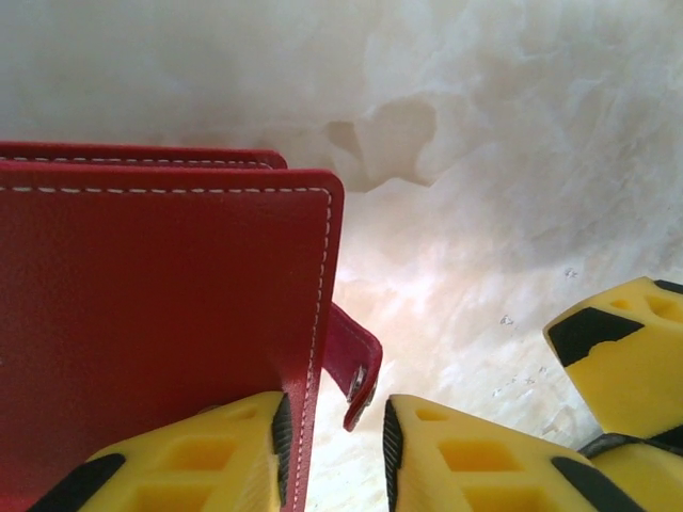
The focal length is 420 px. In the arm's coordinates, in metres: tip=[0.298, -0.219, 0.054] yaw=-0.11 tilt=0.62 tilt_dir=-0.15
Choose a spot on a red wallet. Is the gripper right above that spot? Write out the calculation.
Red wallet: at (167, 272)
Going straight down, the gripper lands at: (320, 393)
Gap right in the image ≈ -0.026 m
Gap up in the image ≈ 0.039 m
Image right, in the arm's axes = (cos(yaw), sin(yaw)) = (cos(-0.11), sin(-0.11)) = (0.994, -0.110)
Image up, in the arm's axes = (-sin(yaw), cos(yaw)) = (0.110, 0.994)
Move = gap right · image right + gap up · image up = -0.026 · (0.994, -0.110) + 0.039 · (0.110, 0.994) = (-0.022, 0.042) m
New position = tip + move = (0.298, -0.219) + (-0.022, 0.042) = (0.276, -0.177) m
Distance to move = √((-0.022)² + 0.042²) = 0.047 m
Lined up (within 0.02 m)? 0.047 ≥ 0.02, so no
